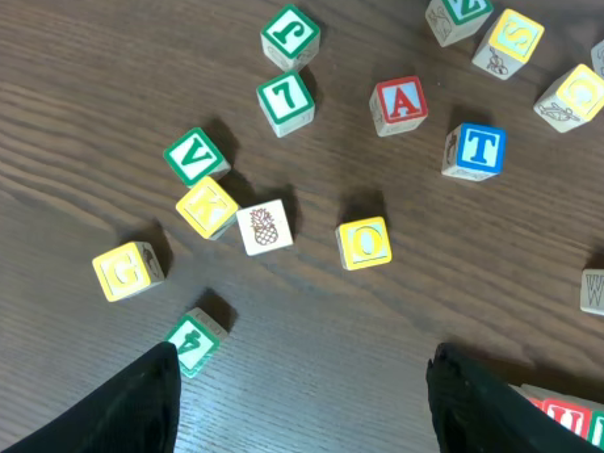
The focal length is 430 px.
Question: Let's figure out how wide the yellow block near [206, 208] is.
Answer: 1.3in.

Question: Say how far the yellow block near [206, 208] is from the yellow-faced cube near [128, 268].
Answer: 2.5in.

